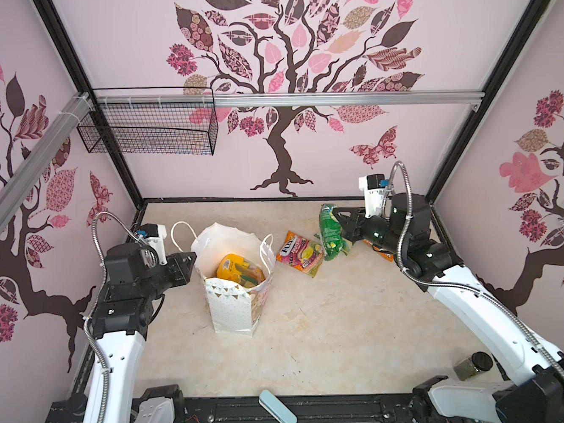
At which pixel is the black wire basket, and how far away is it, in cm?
(183, 119), 96.8 cm
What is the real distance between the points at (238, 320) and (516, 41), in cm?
103.4
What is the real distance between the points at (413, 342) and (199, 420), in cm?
61.1
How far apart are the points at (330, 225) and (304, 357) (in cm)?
37.9
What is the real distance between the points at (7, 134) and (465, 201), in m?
1.336
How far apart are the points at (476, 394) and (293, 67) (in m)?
0.884
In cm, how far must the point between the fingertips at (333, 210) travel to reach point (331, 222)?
2.9
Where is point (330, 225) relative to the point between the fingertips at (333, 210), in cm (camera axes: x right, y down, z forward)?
-0.7, 3.7, 0.2
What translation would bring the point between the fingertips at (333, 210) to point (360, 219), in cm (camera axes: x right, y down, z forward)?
3.6, 2.4, -9.8
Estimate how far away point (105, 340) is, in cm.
47.5
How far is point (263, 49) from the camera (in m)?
0.847
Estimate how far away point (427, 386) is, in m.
0.666
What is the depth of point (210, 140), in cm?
85.6
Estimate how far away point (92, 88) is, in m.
0.902
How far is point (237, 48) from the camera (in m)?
0.844
